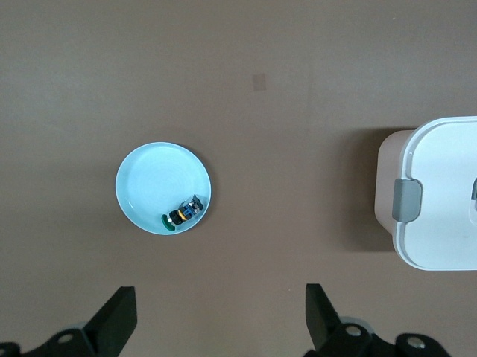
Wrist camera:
- range to the light blue plate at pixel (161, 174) from gripper tips (centimetres): 43.8
